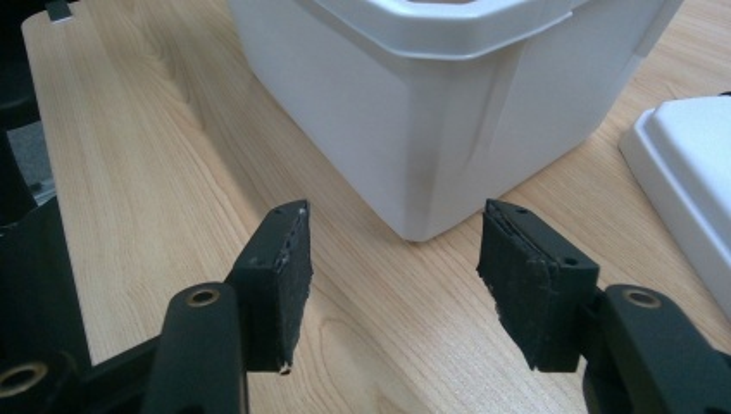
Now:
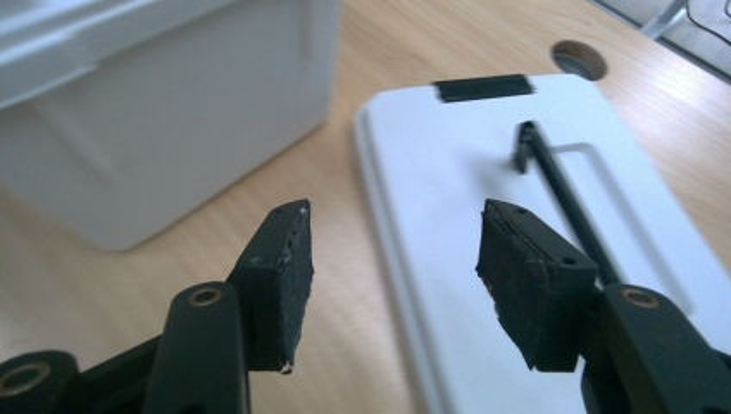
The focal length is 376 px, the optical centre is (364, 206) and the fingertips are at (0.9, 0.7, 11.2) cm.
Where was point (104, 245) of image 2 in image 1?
[400, 233]
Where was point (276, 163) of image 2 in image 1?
[547, 172]
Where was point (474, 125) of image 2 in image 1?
out of view
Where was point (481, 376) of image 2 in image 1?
out of view
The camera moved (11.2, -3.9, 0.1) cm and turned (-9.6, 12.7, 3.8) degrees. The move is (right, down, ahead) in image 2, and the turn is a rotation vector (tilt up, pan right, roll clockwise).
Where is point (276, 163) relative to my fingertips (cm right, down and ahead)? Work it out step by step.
Match in image 1: (547, 172)
Lens distortion: small
Corrected for the turn = (547, 172) rotated by (9.6, -12.7, -3.8) degrees = (452, 103)
Shift in x = 452 - 276 = 176 px
Pixels from centre = 452 - 364 = 88 px
Depth = (focal length * move right - pixels from centre * move ahead) / shift = (376 * 11.2 - 88 * 0.1) / 176 = (4211.2 - 8.8) / 176 = 4202.4 / 176 = 23.9 cm
Right of the camera = (x - centre x) * depth / focal length = (276 - 364) * 23.9 / 376 = -5.6 cm
Down from the camera = (y - centre y) * depth / focal length = (163 - 206) * 23.9 / 376 = -2.7 cm
Offset = (right, down, depth) - fingertips = (-5.6, -2.7, 23.9) - (0.9, 0.7, 11.2) = (-6.5, -3.4, 12.7) cm
Is that point where the fingertips would close? no
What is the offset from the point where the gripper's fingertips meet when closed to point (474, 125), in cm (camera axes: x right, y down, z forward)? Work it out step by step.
Match in image 1: out of view, so can't triangulate
Depth by eye: about 23.4 cm
Right of the camera = (x - centre x) * depth / focal length = (474 - 364) * 23.4 / 376 = 6.8 cm
Down from the camera = (y - centre y) * depth / focal length = (125 - 206) * 23.4 / 376 = -5.0 cm
Offset = (right, down, depth) - fingertips = (6.8, -5.0, 23.4) - (0.9, 0.7, 11.2) = (5.9, -5.7, 12.2) cm
Is that point where the fingertips would close? no
